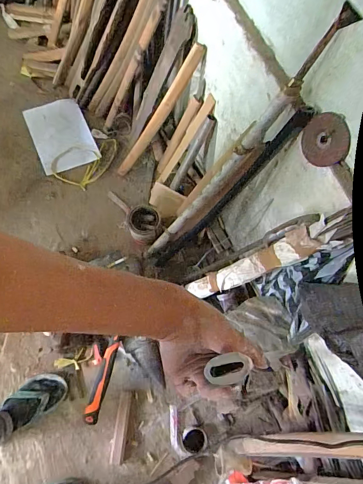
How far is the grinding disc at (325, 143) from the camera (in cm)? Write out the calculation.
Endpoints: (325, 112), (325, 167)
True size: about 10.7 cm
Size in the image = 167 - 112 = 55 px
Focal length: about 340 px
Distance = focal length * true size / size in the image = 340 * 10.7 / 55 = 66.1 cm
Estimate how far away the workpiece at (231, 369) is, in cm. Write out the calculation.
Endpoints: (203, 369), (251, 369)
True size: about 4.4 cm
Size in the image = 251 - 203 = 48 px
Distance = focal length * true size / size in the image = 340 * 4.4 / 48 = 31.2 cm
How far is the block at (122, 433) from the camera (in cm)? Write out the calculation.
Endpoints: (126, 391), (115, 465)
True size: about 21.7 cm
Size in the image = sqrt((126 - 115)^2 + (465 - 391)^2) = 75 px
Distance = focal length * true size / size in the image = 340 * 21.7 / 75 = 98.4 cm
